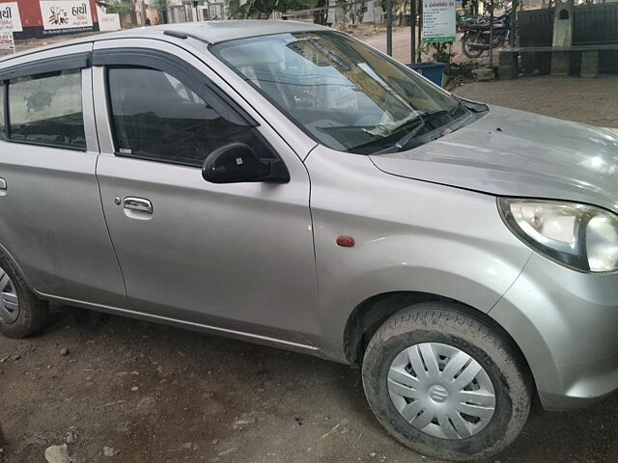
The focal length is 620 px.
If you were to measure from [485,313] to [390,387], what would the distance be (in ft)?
1.92

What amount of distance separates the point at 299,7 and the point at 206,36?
5.71m

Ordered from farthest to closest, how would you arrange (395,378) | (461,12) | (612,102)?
(461,12)
(612,102)
(395,378)

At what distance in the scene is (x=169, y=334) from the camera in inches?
156

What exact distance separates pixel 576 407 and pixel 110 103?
2.54 metres

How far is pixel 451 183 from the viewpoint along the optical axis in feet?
7.89

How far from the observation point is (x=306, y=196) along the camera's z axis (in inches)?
102

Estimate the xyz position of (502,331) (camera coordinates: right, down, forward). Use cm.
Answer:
(74, 38, 236)

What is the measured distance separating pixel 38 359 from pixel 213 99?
210 centimetres

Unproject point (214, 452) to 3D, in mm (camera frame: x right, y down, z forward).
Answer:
(-434, 1021, 2857)

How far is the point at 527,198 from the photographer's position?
231cm

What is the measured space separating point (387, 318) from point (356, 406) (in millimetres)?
698

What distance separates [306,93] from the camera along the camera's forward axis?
300 centimetres

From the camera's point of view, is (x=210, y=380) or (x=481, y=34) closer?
(x=210, y=380)

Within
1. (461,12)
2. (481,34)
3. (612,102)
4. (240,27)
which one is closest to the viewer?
(240,27)

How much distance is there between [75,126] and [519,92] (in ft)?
28.8

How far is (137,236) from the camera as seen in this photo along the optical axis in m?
3.05

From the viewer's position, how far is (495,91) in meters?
10.8

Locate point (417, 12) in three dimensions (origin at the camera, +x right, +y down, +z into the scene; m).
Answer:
(1.99, -4.02, 11.37)

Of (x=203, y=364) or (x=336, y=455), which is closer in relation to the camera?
(x=336, y=455)

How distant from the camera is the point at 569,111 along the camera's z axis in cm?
858

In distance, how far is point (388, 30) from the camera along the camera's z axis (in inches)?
343

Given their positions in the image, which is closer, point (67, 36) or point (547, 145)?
point (547, 145)
